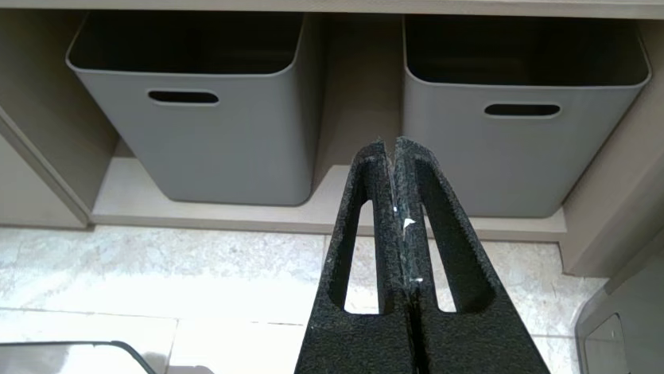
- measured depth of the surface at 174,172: 744 mm
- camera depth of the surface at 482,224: 777 mm
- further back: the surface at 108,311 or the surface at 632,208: the surface at 108,311
